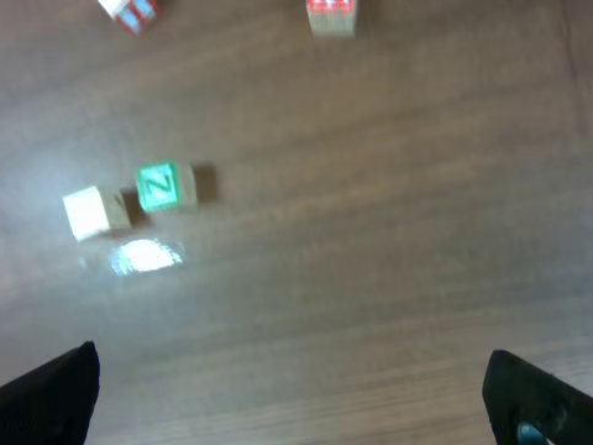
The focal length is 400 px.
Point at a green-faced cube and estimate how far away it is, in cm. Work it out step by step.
Position in the image: (164, 179)
Edges: (139, 190), (193, 180)
Size in pixels = √((193 - 139)² + (190 - 180)²) = 55 px
Real size ≈ 3.9 cm
Depth = focal length · real size / size in pixels = 400 · 3.9 / 55 = 28.4 cm
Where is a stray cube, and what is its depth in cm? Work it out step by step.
Position in the image: (95, 209)
Edges: (90, 187), (102, 232)
Size in pixels = √((102 - 90)² + (232 - 187)²) = 47 px
Real size ≈ 3.4 cm
Depth = focal length · real size / size in pixels = 400 · 3.4 / 47 = 28.9 cm
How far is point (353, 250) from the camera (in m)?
0.281
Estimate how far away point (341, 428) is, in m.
0.281
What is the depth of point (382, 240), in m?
0.278
